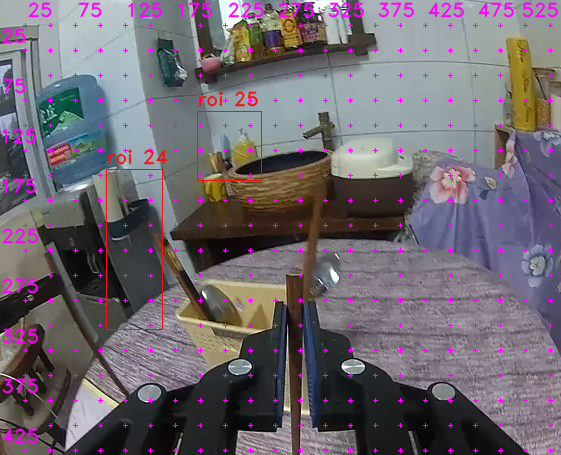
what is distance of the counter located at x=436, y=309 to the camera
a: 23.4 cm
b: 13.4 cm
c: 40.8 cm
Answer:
c
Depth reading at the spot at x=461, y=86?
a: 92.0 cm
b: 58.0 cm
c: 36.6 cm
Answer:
a
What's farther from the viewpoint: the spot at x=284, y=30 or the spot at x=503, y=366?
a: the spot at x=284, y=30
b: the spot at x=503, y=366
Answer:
a
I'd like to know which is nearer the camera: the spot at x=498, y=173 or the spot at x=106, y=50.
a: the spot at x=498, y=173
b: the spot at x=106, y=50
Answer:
a
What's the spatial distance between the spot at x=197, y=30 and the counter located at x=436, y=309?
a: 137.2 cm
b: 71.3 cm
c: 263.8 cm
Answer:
a
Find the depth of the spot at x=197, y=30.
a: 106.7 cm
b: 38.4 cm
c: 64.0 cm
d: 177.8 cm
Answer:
a
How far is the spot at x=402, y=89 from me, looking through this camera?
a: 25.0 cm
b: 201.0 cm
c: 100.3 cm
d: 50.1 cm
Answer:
c
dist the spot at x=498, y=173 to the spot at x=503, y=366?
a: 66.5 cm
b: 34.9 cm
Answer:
a
